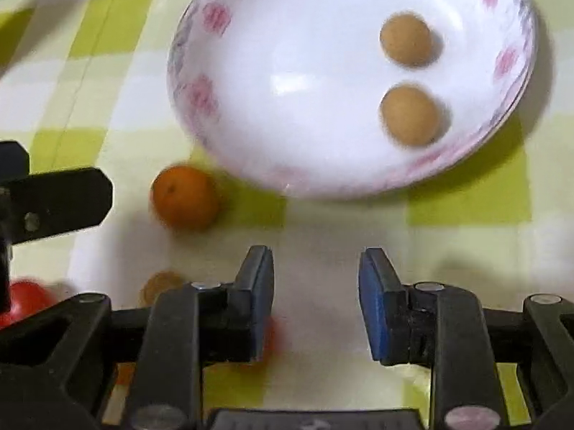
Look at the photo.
If the photo were rotated 180 degrees, which side of the red fruit near (x=23, y=297) would the orange near (x=183, y=196) be on, left or right?
left
If you covered the half of the photo that does show the orange near (x=183, y=196), which half would stay visible, left or right?
right
If you slide a sheet of paper up over the printed photo from its bottom edge, which of the red fruit near (x=23, y=297) or the orange near (x=183, y=196) gets hidden first?
the red fruit
